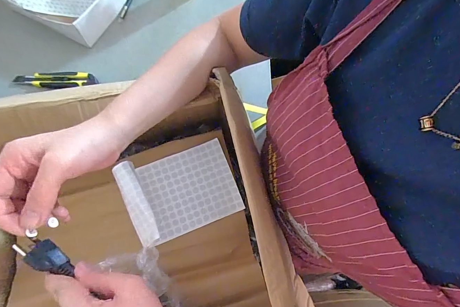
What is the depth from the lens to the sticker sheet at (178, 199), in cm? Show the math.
Edge pixels: (126, 209), (230, 168)
Real size parallel to the image plane ≈ 17.1 cm
Size in pixels = √((230 − 126)² + (209 − 168)²) = 112 px
Focal length ≈ 260 px
Depth = focal length × real size / size in pixels = 260 × 17.1 / 112 = 39.7 cm
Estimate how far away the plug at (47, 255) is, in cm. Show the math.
Edge pixels: (13, 248), (70, 259)
Real size parallel to the image plane ≈ 5.7 cm
Size in pixels = √((70 − 13)² + (259 − 248)²) = 58 px
Depth = focal length × real size / size in pixels = 260 × 5.7 / 58 = 25.6 cm
